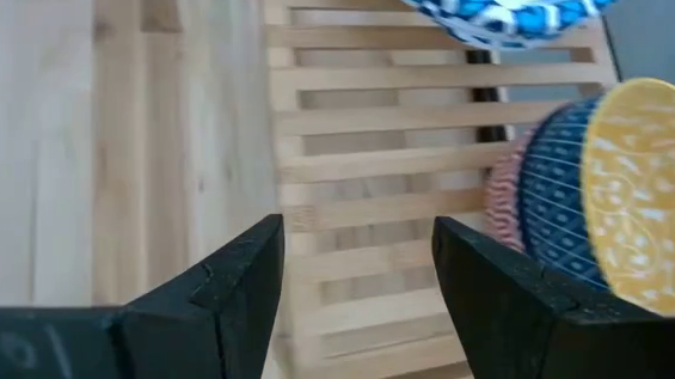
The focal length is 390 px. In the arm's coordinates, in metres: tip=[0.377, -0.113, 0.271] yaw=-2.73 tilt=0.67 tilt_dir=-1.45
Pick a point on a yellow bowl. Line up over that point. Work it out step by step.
Yellow bowl: at (649, 189)
Spot straight below the gripper: (301, 253)
Gap right in the image ~ 0.181 m
Gap up in the image ~ 0.033 m
Image right, in the arm's axes = (cos(yaw), sin(yaw)) = (cos(-2.73), sin(-2.73)) = (-0.916, -0.400)
Image up, in the arm's axes = (-sin(yaw), cos(yaw)) = (0.400, -0.916)
Move = gap right * image right + gap up * image up = 0.181 * (-0.916, -0.400) + 0.033 * (0.400, -0.916) = (-0.153, -0.103) m
Target = tip + move = (0.377, -0.113) + (-0.153, -0.103) = (0.224, -0.216) m
Distance to move = sqrt((-0.153)**2 + (-0.103)**2) = 0.184 m
Lined up to begin with (within 0.02 m)? 0.184 >= 0.02, so no
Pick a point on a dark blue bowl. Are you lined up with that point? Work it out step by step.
Dark blue bowl: at (553, 189)
Spot straight below the gripper: (301, 253)
Gap right in the image ~ 0.094 m
Gap up in the image ~ 0.022 m
Image right, in the arm's axes = (cos(yaw), sin(yaw)) = (cos(-2.73), sin(-2.73)) = (-0.916, -0.400)
Image up, in the arm's axes = (-sin(yaw), cos(yaw)) = (0.400, -0.916)
Move = gap right * image right + gap up * image up = 0.094 * (-0.916, -0.400) + 0.022 * (0.400, -0.916) = (-0.077, -0.058) m
Target = tip + move = (0.377, -0.113) + (-0.077, -0.058) = (0.300, -0.171) m
Distance to move = sqrt((-0.077)**2 + (-0.058)**2) = 0.096 m
Lined up (within 0.02 m)? 0.096 >= 0.02, so no
